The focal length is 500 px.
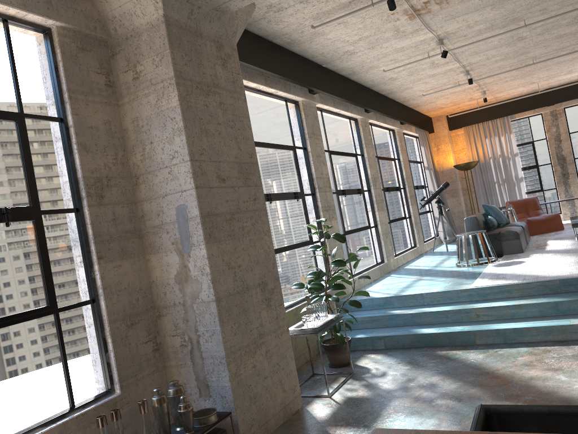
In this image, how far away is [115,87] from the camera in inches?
150

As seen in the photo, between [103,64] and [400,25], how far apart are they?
3.75 m

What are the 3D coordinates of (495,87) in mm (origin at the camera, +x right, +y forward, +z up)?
(4415, 10713, 2772)

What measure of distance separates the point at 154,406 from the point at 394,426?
5.45 feet

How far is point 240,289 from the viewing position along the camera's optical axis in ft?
12.4

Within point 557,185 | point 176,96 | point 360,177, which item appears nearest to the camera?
point 176,96

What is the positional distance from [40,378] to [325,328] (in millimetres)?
2374

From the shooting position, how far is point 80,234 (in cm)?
339

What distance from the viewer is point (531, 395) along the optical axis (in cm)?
361

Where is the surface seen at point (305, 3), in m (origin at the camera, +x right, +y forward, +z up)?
(0.16, 4.95, 2.11)

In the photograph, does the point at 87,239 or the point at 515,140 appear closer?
the point at 87,239

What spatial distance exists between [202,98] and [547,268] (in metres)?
4.67

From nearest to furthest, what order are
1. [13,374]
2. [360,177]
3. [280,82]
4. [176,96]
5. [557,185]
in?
[13,374]
[176,96]
[280,82]
[360,177]
[557,185]

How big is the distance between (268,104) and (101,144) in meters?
2.81

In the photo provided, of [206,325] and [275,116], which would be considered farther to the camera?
[275,116]

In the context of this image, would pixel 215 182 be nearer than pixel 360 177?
Yes

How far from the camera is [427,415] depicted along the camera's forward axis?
3597 mm

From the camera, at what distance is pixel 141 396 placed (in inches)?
138

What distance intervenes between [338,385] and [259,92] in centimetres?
335

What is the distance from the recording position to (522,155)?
12.6 metres

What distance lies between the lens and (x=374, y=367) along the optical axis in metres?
4.94

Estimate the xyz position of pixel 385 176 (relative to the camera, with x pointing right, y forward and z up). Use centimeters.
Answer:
(184, 959, 77)

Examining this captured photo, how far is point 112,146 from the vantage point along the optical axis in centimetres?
368
